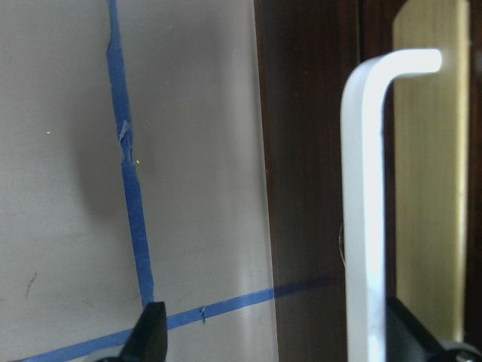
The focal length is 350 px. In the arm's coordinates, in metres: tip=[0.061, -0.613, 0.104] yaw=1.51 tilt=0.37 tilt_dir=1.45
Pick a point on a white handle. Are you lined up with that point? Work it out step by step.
White handle: at (367, 84)
Where the gripper would land: (205, 240)
Error right in the image ≈ 0.023 m
Error up in the image ≈ 0.097 m
Image right, in the arm's axes = (cos(yaw), sin(yaw)) = (cos(1.51), sin(1.51)) = (0.061, 0.998)
Image up, in the arm's axes = (-sin(yaw), cos(yaw)) = (-0.998, 0.061)
Move = error right · image right + error up · image up = 0.023 · (0.061, 0.998) + 0.097 · (-0.998, 0.061) = (-0.095, 0.029) m
Goal = tip + move = (0.061, -0.613) + (-0.095, 0.029) = (-0.034, -0.584) m
Distance to move = √((-0.095)² + 0.029²) = 0.099 m
Lined up (within 0.02 m)? 0.099 ≥ 0.02, so no
